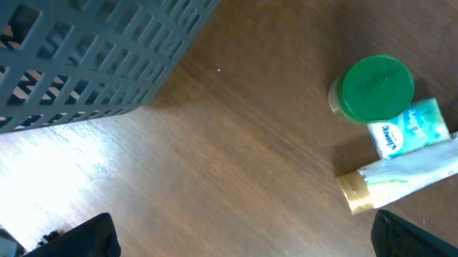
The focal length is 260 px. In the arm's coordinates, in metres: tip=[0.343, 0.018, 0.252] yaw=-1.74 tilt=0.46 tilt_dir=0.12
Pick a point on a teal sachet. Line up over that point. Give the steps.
Teal sachet: pixel (407, 128)
Going straight down, the gripper lands at: (271, 155)
Offset right in the image ≈ 0.158 m
Offset up in the image ≈ 0.038 m
Image right, in the arm's axes = (cos(yaw), sin(yaw)) = (cos(-1.74), sin(-1.74)) = (-0.168, -0.986)
Image up, in the arm's axes = (-sin(yaw), cos(yaw)) = (0.986, -0.168)
Move = offset right × image right + offset up × image up = 0.158 × (-0.168, -0.986) + 0.038 × (0.986, -0.168) = (0.011, -0.162) m
New position = tip + move = (0.343, 0.018) + (0.011, -0.162) = (0.354, -0.144) m
Length of the move = √(0.011² + (-0.162)²) = 0.162 m
Lined up before the move (within 0.02 m)? 0.162 ≥ 0.02, so no
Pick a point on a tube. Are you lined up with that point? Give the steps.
Tube: pixel (426, 169)
Going straight down, the gripper lands at: (271, 155)
Offset right in the image ≈ 0.173 m
Offset up in the image ≈ -0.007 m
Image right, in the arm's axes = (cos(yaw), sin(yaw)) = (cos(-1.74), sin(-1.74)) = (-0.168, -0.986)
Image up, in the arm's axes = (-sin(yaw), cos(yaw)) = (0.986, -0.168)
Move = offset right × image right + offset up × image up = 0.173 × (-0.168, -0.986) + (-0.007) × (0.986, -0.168) = (-0.036, -0.169) m
New position = tip + move = (0.343, 0.018) + (-0.036, -0.169) = (0.307, -0.151) m
Length of the move = √((-0.036)² + (-0.169)²) = 0.173 m
Lined up (within 0.02 m)? 0.173 ≥ 0.02, so no
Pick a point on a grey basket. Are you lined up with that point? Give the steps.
Grey basket: pixel (85, 53)
Going straight down, the gripper lands at: (271, 155)
Offset right in the image ≈ -0.128 m
Offset up in the image ≈ 0.089 m
Image right, in the arm's axes = (cos(yaw), sin(yaw)) = (cos(-1.74), sin(-1.74)) = (-0.168, -0.986)
Image up, in the arm's axes = (-sin(yaw), cos(yaw)) = (0.986, -0.168)
Move = offset right × image right + offset up × image up = -0.128 × (-0.168, -0.986) + 0.089 × (0.986, -0.168) = (0.109, 0.111) m
New position = tip + move = (0.343, 0.018) + (0.109, 0.111) = (0.452, 0.129) m
Length of the move = √(0.109² + 0.111²) = 0.156 m
Lined up (within 0.02 m)? 0.156 ≥ 0.02, so no
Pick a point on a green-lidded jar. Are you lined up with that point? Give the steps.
Green-lidded jar: pixel (378, 87)
Going straight down, the gripper lands at: (271, 155)
Offset right in the image ≈ 0.106 m
Offset up in the image ≈ 0.077 m
Image right, in the arm's axes = (cos(yaw), sin(yaw)) = (cos(-1.74), sin(-1.74)) = (-0.168, -0.986)
Image up, in the arm's axes = (-sin(yaw), cos(yaw)) = (0.986, -0.168)
Move = offset right × image right + offset up × image up = 0.106 × (-0.168, -0.986) + 0.077 × (0.986, -0.168) = (0.058, -0.117) m
New position = tip + move = (0.343, 0.018) + (0.058, -0.117) = (0.401, -0.099) m
Length of the move = √(0.058² + (-0.117)²) = 0.131 m
Lined up (within 0.02 m)? 0.131 ≥ 0.02, so no
